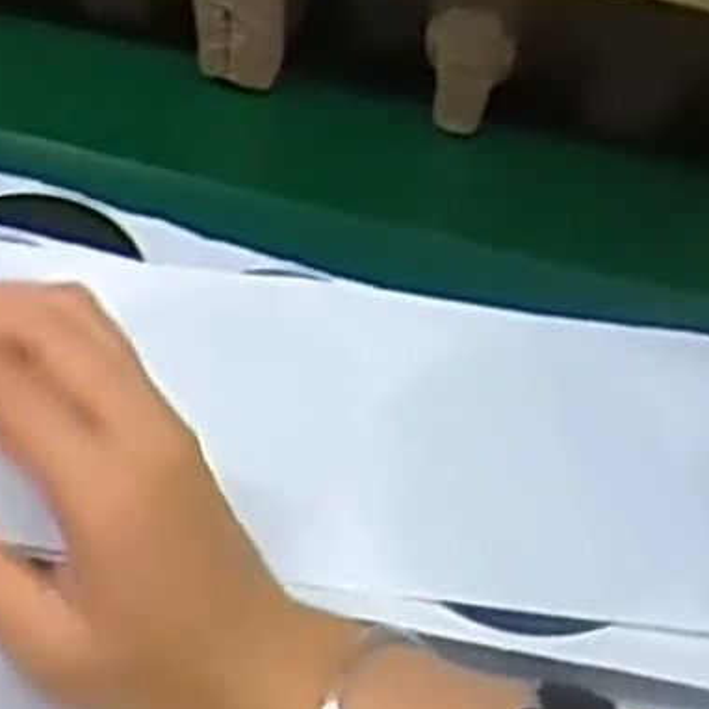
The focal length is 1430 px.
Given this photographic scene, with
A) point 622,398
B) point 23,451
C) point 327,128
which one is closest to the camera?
point 23,451

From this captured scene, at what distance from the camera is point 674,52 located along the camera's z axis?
1.777ft

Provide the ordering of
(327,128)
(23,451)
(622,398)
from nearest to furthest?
(23,451) → (622,398) → (327,128)

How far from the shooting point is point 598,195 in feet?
2.060

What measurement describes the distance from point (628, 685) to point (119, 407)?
176 millimetres

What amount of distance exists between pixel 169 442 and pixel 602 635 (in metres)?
0.146

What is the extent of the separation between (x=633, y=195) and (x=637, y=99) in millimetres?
58

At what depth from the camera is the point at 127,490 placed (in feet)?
1.106

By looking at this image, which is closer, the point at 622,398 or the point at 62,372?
the point at 62,372

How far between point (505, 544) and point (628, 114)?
227mm

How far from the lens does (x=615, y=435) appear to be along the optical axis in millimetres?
437

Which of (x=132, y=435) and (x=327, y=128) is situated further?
(x=327, y=128)

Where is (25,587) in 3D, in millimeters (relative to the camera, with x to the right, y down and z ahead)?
(-78, 55, 339)

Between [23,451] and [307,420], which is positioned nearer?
[23,451]

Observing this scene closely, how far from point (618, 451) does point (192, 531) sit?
0.478 ft

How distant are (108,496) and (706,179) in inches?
13.76

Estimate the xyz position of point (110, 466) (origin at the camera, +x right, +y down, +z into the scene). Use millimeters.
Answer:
(-58, 26, 336)

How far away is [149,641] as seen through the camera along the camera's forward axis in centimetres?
34.2

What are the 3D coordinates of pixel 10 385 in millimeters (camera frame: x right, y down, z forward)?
(-82, 7, 336)

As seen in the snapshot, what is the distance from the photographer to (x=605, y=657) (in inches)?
16.53

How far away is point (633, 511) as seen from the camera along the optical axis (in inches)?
16.99

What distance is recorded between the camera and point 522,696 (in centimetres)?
37.5

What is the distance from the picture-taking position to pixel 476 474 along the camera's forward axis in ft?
1.444
